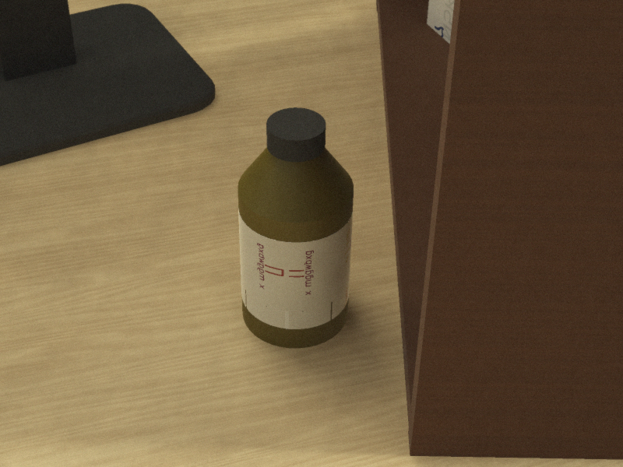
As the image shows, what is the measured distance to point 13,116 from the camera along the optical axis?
0.760 metres

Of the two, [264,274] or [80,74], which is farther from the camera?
[80,74]

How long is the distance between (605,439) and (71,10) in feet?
1.912

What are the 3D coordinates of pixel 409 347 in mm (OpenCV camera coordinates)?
(53, 62, 582)

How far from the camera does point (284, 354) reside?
23.52 inches

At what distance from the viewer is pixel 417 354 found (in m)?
0.513

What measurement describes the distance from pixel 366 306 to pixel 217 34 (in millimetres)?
337

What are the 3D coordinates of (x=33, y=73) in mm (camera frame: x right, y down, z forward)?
(-207, -119, 803)

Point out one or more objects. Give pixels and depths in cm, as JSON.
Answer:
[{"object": "bottle", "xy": [295, 234], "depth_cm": 54.9}]

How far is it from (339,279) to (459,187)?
0.161m

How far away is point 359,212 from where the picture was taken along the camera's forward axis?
697 millimetres

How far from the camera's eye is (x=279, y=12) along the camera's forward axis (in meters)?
0.904

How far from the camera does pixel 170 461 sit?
53.9 cm

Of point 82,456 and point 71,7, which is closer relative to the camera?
point 82,456

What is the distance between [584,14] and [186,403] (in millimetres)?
298

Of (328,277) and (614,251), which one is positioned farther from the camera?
(328,277)

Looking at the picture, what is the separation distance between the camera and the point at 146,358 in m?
0.594

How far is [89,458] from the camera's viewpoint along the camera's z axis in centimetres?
54.0
